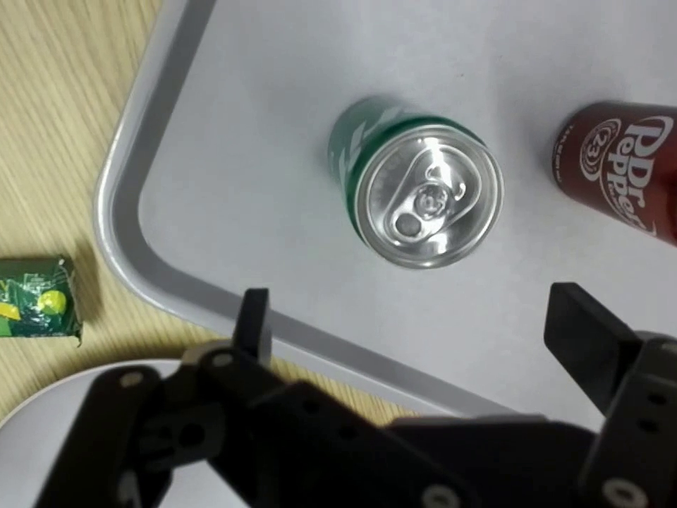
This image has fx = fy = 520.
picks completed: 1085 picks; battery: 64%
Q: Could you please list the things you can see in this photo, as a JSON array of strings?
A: ["green and silver can", "dark red Dr Pepper can", "grey tray", "small green wrapped item", "pale round-edged object", "black gripper", "wooden surface"]
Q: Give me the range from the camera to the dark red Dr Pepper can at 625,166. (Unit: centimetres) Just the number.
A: 22.9
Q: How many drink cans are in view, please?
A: Two cans
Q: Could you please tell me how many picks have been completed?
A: 1085 picks
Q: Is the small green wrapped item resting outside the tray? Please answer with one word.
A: Yes
